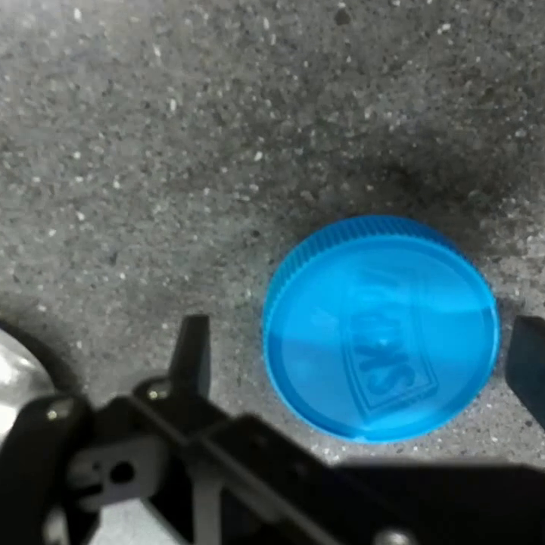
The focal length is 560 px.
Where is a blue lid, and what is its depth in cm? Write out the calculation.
Pixel: (381, 334)
Opposite edges: (299, 245), (453, 416)
Size in the image = √((453 − 299)² + (416 − 245)²) = 230 px
Actual size ≈ 7.3 cm
Depth = focal length × actual size / size in the image = 560 × 7.3 / 230 = 17.8 cm
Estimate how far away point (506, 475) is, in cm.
9.3
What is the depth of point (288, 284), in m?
0.163
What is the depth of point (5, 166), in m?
0.169
